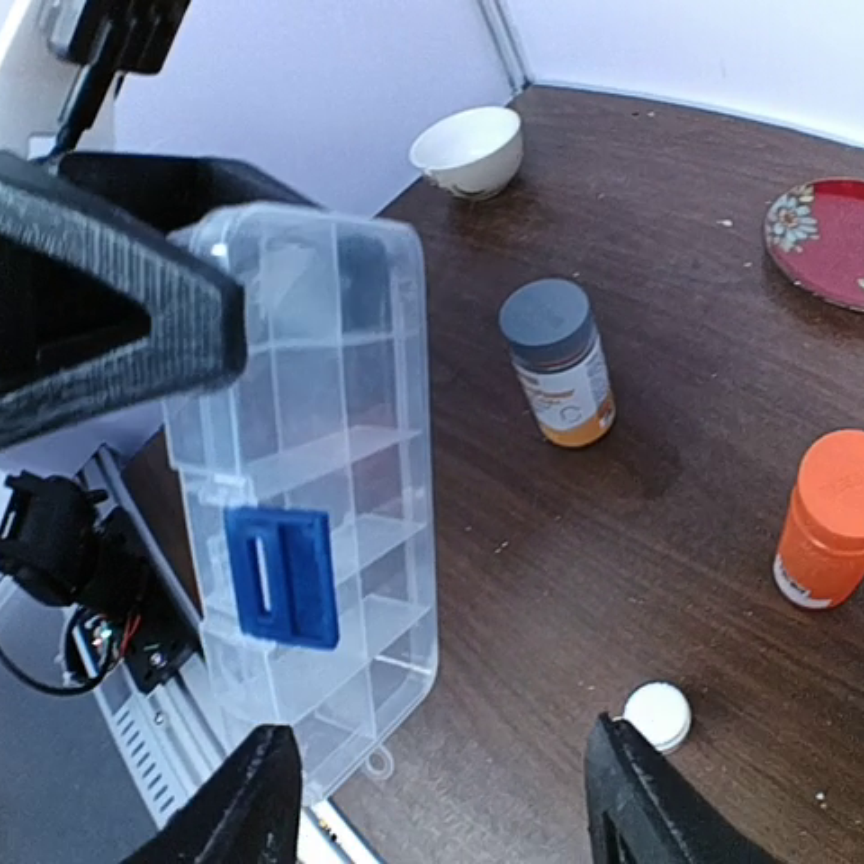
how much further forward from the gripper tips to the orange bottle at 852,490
About 123 mm along the axis.
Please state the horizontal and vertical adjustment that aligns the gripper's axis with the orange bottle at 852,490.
To line the gripper up with the orange bottle at 852,490 in its own frame, it should move 174 mm to the right and 23 mm down.
